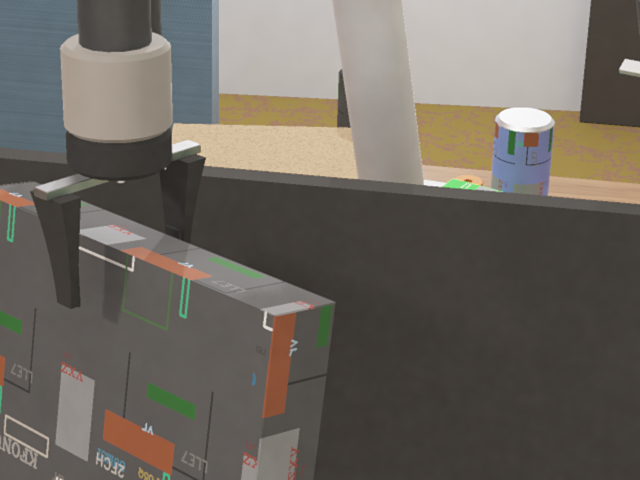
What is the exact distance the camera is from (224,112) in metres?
4.514

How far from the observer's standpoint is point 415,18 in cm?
450.5

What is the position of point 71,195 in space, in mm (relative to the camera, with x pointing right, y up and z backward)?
(-152, 27, -1098)

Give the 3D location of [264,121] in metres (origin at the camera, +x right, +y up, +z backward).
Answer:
(-0.138, 0.295, -4.468)

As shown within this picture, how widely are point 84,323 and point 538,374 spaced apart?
0.430m

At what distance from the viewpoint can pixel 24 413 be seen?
1.229 metres

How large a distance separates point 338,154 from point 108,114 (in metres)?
0.939

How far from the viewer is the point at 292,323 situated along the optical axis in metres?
1.062

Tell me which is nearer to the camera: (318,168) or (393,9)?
(393,9)

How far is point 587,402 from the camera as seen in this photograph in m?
1.448

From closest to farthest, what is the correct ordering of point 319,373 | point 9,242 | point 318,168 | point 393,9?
1. point 319,373
2. point 9,242
3. point 393,9
4. point 318,168

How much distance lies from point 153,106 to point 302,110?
345.5cm

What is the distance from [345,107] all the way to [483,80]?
2496mm

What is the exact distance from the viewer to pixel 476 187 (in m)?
1.968

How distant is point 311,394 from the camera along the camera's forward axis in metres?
1.093

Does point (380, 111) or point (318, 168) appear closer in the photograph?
point (380, 111)

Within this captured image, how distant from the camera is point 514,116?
2026mm

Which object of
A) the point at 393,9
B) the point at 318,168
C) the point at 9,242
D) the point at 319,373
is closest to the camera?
the point at 319,373

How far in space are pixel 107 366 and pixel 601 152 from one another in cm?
330.1

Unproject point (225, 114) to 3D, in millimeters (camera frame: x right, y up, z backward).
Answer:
(-237, 314, -4502)

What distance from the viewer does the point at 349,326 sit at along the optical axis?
145.2 centimetres

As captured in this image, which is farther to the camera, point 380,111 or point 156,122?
point 380,111

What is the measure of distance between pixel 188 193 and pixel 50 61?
221.7cm
